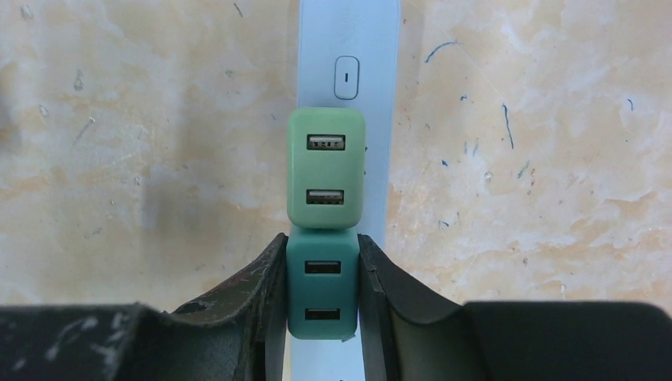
Query: Which is farther from the spot the photo was taken from, the light green plug at column 326, row 168 or the light blue power strip at column 346, row 48?
Result: light blue power strip
Query: Distance of pixel column 82, row 183 from the lens, in cm? Round it. Just the number.
Result: 19
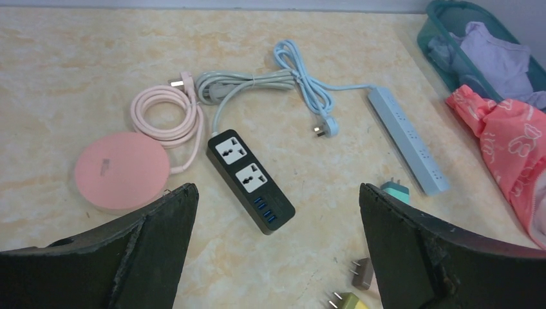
Query: Which is farther from the spot the photo was taken from, the brown plug at column 364, row 273 or pixel column 162, row 235?
Result: brown plug at column 364, row 273
Query: Distance of pixel column 104, row 110 from the lens, in cm? Round it. Just the number.
Result: 41
